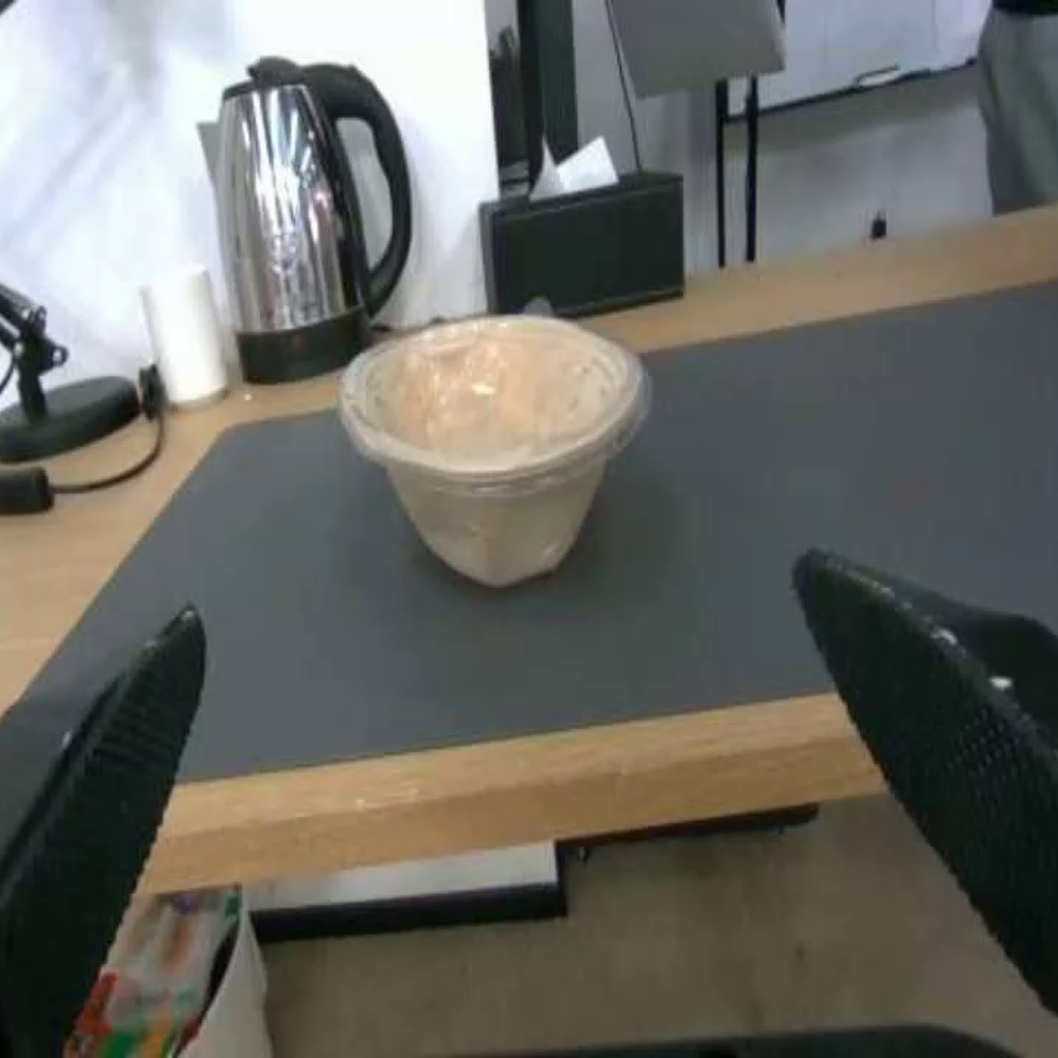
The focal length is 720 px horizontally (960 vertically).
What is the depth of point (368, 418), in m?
0.36
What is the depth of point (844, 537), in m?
0.32
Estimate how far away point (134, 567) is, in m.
0.42
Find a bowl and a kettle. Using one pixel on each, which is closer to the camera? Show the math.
Bowl: pixel (497, 416), depth ≈ 41.9 cm
Kettle: pixel (306, 291), depth ≈ 71.6 cm
Compare the depths: 41.9 < 71.6
Closer: bowl
